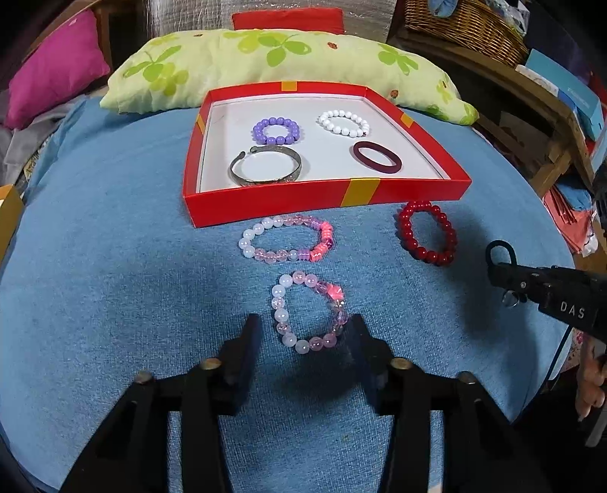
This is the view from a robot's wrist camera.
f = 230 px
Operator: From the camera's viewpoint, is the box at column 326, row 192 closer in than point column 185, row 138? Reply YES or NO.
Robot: YES
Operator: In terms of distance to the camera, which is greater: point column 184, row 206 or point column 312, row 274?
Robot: point column 184, row 206
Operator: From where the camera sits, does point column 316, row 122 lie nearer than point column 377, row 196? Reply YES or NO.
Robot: NO
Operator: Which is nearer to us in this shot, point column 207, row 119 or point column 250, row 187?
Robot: point column 250, row 187
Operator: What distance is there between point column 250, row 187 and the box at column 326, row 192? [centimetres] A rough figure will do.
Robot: approximately 5 cm
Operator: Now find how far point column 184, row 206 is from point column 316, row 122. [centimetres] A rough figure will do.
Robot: approximately 19 cm
